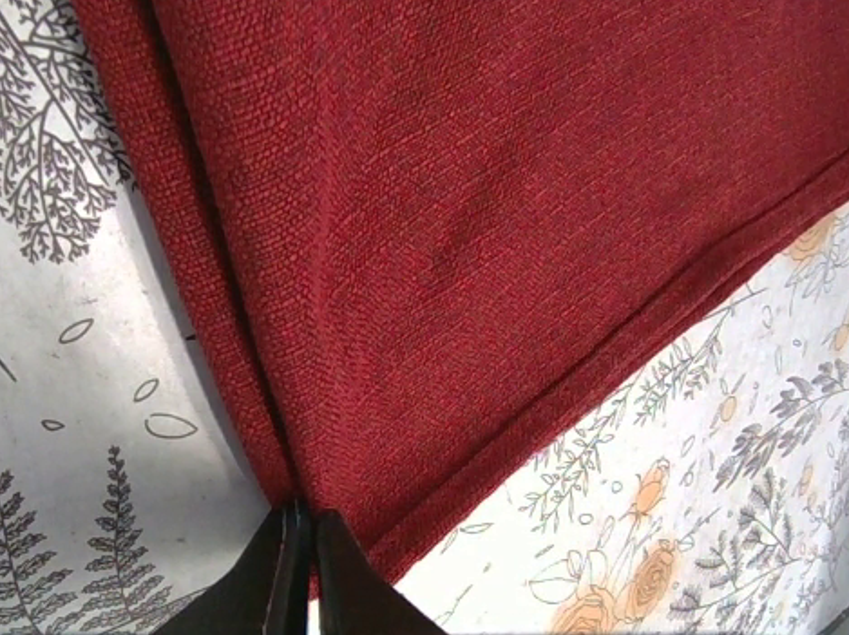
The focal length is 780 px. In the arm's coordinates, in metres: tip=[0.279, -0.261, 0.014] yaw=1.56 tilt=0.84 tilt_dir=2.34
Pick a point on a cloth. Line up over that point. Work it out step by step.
Cloth: pixel (419, 143)
Going straight down, the gripper lands at: (292, 508)
Offset right in the picture ~ 0.024 m
Offset up in the picture ~ 0.067 m
Picture right, in the arm's axes = (cos(yaw), sin(yaw)) = (cos(1.56), sin(1.56)) = (0.011, 1.000)
Picture up, in the arm's axes = (-sin(yaw), cos(yaw)) = (-1.000, 0.011)
Move = offset right * picture right + offset up * picture up = 0.024 * (0.011, 1.000) + 0.067 * (-1.000, 0.011) = (-0.067, 0.025) m
Goal = tip + move = (0.279, -0.261) + (-0.067, 0.025) = (0.212, -0.236) m
Length of the move = sqrt((-0.067)**2 + 0.025**2) = 0.072 m
Lined up before the move (within 0.02 m)? 0.072 >= 0.02, so no
